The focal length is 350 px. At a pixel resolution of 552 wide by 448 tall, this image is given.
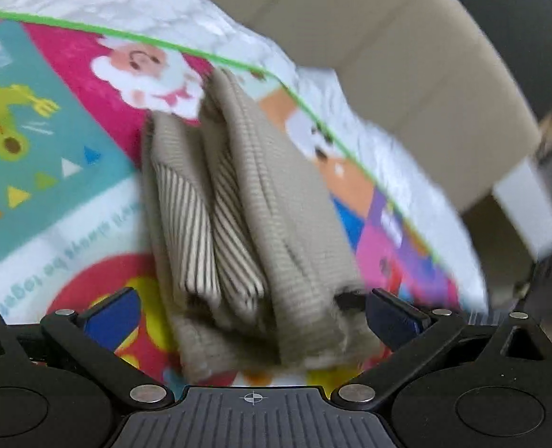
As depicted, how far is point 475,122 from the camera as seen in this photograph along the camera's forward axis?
0.672m

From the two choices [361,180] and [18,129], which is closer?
[18,129]

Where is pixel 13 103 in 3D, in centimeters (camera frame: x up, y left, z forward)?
(8.0, 17.7, 18.2)

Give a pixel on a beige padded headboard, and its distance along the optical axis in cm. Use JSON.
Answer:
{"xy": [346, 11], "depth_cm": 53.2}

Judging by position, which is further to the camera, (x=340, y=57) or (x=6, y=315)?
(x=340, y=57)

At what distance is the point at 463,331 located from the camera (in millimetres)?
84

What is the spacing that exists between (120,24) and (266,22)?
1.006 ft

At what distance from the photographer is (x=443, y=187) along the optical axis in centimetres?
79.0

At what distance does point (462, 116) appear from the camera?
2.182ft

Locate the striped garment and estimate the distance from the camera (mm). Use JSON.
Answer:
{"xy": [251, 200], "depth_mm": 177}

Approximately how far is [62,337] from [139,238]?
13.9cm

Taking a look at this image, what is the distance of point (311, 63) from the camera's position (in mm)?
600

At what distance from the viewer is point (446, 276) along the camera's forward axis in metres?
0.516

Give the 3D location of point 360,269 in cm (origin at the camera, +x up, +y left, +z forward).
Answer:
(-4.6, -8.6, 35.3)

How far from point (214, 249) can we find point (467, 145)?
0.734m

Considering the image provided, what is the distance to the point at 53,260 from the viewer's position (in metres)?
0.161

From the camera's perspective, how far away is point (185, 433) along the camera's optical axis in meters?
0.050

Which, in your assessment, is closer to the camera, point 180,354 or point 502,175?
point 180,354

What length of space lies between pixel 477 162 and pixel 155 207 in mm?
779
